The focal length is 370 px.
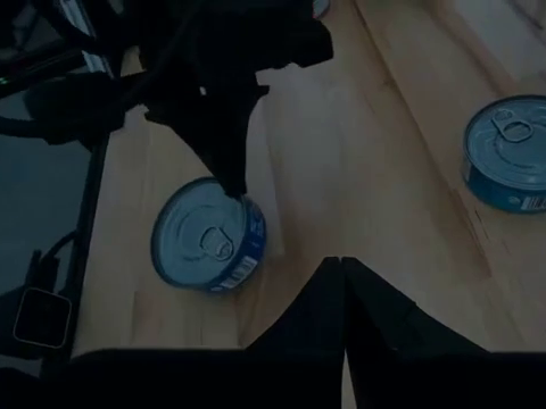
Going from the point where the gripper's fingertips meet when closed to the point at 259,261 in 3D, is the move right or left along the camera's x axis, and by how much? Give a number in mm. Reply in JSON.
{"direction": "left", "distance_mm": 30}

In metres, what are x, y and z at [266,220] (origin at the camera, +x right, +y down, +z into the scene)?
(-0.005, 0.014, 0.321)

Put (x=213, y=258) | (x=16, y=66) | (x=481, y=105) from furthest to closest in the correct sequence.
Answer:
(x=16, y=66)
(x=481, y=105)
(x=213, y=258)

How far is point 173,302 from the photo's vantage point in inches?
12.22

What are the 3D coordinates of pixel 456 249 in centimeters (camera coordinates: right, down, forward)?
(13.1, 3.2, 25.2)

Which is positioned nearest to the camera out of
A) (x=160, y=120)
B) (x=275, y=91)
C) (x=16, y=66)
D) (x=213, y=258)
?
(x=160, y=120)

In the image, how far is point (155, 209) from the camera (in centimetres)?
37.5

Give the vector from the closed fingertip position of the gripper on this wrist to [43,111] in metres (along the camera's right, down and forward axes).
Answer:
(-0.125, -0.062, 0.070)

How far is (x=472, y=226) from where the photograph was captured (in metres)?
0.26

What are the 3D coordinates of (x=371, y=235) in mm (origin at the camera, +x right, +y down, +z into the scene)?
(77, 24, 280)

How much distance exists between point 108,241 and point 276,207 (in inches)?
6.83

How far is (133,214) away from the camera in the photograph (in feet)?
1.25

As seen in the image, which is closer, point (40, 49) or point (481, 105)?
point (481, 105)

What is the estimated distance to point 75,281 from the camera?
355mm

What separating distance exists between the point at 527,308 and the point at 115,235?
353 mm

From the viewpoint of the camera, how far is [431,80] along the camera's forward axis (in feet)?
1.12

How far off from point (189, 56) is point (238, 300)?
0.18 m

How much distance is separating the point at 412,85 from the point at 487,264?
0.619ft

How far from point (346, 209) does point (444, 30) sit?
0.767 ft

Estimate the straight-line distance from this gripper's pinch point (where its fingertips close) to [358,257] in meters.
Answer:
0.17

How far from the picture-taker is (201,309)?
0.978 feet

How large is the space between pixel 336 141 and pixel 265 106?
101 millimetres

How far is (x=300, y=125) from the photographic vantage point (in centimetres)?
36.8

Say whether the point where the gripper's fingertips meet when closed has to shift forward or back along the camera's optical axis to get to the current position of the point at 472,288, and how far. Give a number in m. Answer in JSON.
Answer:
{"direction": "forward", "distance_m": 0.128}

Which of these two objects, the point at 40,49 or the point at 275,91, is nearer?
the point at 275,91

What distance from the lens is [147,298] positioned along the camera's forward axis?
322mm

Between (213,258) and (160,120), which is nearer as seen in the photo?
(160,120)
